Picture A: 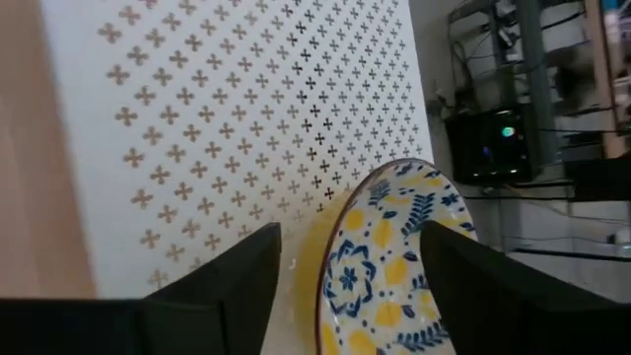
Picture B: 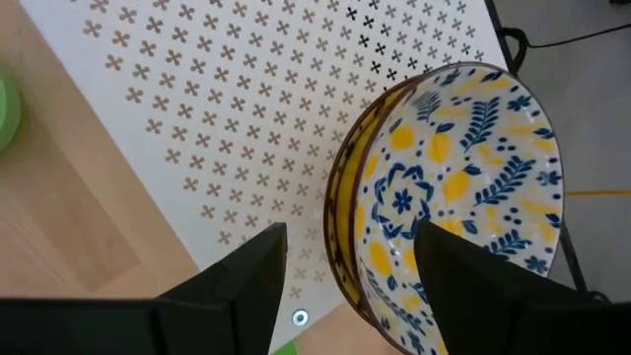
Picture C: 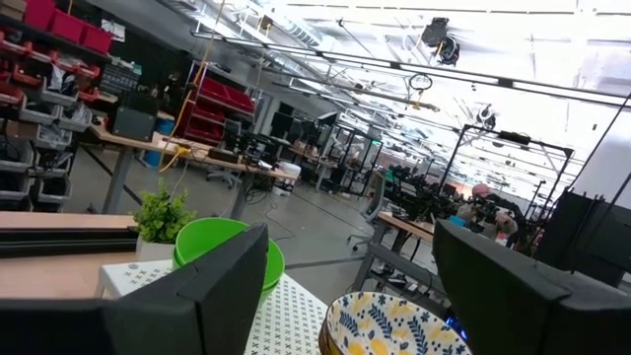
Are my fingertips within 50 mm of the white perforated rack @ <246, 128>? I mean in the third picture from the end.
no
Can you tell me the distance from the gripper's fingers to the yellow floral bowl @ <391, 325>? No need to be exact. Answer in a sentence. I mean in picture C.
The yellow floral bowl @ <391, 325> lies roughly 237 mm from the fingertips.
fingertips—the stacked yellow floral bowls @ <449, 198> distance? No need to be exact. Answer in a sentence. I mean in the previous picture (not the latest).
The stacked yellow floral bowls @ <449, 198> sit 77 mm from the gripper's fingertips.
